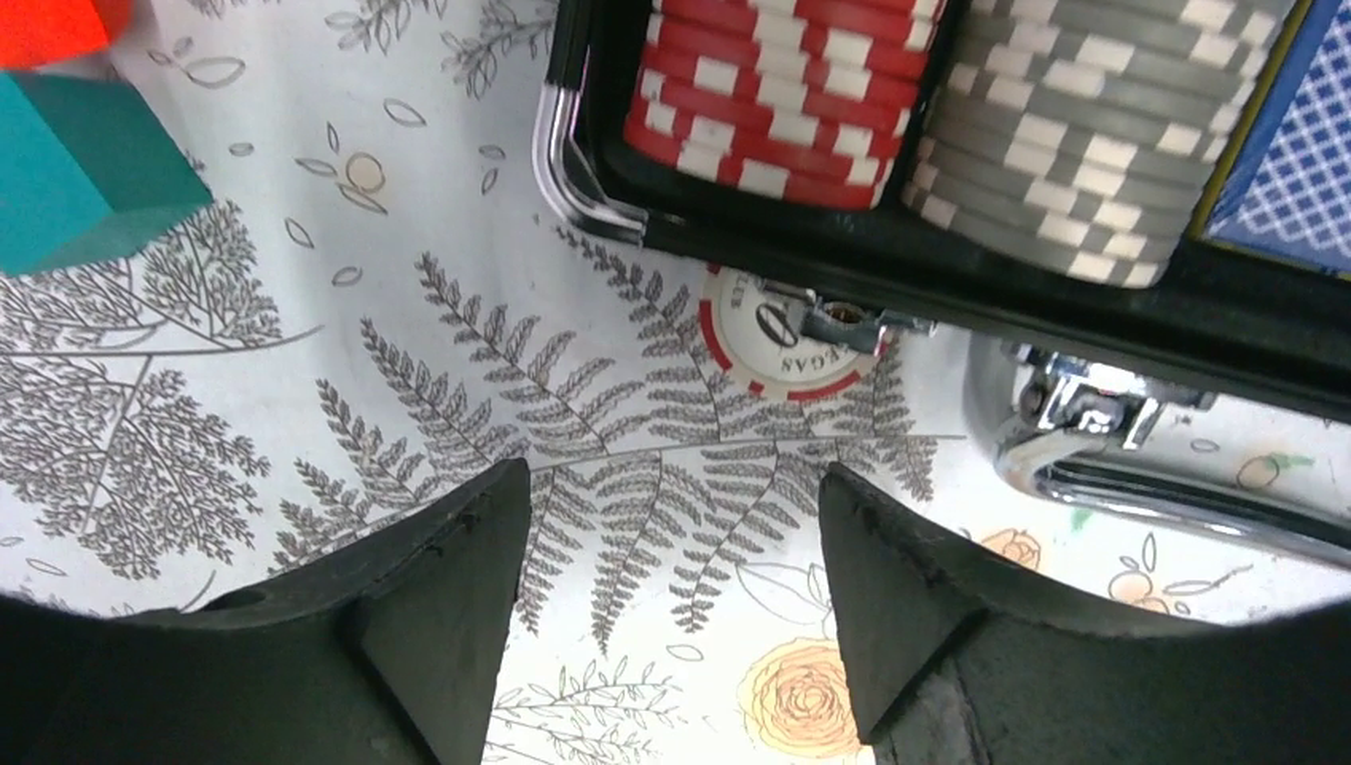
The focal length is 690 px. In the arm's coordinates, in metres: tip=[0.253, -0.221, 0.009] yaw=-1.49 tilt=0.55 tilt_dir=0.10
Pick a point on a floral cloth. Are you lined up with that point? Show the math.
Floral cloth: at (368, 335)
Going straight down, the gripper lands at: (669, 468)
Gap right in the image ≈ -0.064 m
Gap up in the image ≈ 0.030 m
Image right, in the arm's axes = (cos(yaw), sin(yaw)) = (cos(-1.49), sin(-1.49)) = (0.081, -0.997)
Image up, in the arm's axes = (-sin(yaw), cos(yaw)) = (0.997, 0.081)
Move = gap right × image right + gap up × image up = -0.064 × (0.081, -0.997) + 0.030 × (0.997, 0.081) = (0.025, 0.066) m
New position = tip + move = (0.253, -0.221) + (0.025, 0.066) = (0.278, -0.155) m
Distance to move = √(0.025² + 0.066²) = 0.071 m
Lined up (within 0.02 m)? 0.071 ≥ 0.02, so no
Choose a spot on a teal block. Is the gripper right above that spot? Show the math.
Teal block: at (101, 184)
Going straight down, the gripper lands at: (669, 468)
Gap right in the image ≈ -0.093 m
Gap up in the image ≈ 0.062 m
Image right, in the arm's axes = (cos(yaw), sin(yaw)) = (cos(-1.49), sin(-1.49)) = (0.081, -0.997)
Image up, in the arm's axes = (-sin(yaw), cos(yaw)) = (0.997, 0.081)
Move = gap right × image right + gap up × image up = -0.093 × (0.081, -0.997) + 0.062 × (0.997, 0.081) = (0.054, 0.098) m
New position = tip + move = (0.253, -0.221) + (0.054, 0.098) = (0.307, -0.123) m
Distance to move = √(0.054² + 0.098²) = 0.112 m
Lined up (within 0.02 m)? 0.112 ≥ 0.02, so no
